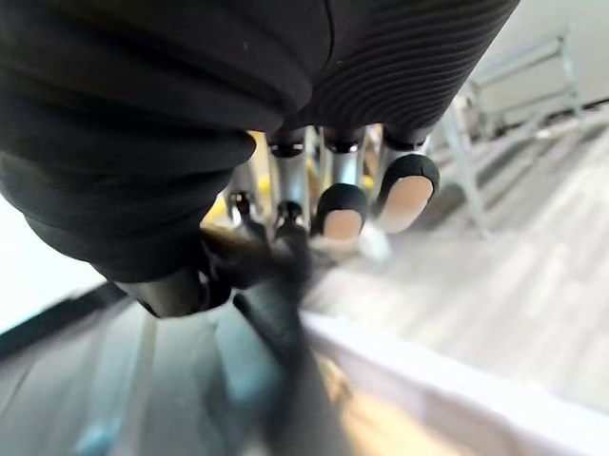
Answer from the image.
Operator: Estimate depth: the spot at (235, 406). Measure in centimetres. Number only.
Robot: 11.3
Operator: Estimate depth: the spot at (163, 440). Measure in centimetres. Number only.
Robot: 12.4
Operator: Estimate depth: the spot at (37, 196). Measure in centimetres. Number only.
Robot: 5.0
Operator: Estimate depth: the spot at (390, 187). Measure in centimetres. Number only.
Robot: 10.5
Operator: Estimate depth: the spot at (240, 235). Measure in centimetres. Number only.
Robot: 9.9
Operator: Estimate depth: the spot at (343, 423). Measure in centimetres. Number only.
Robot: 10.6
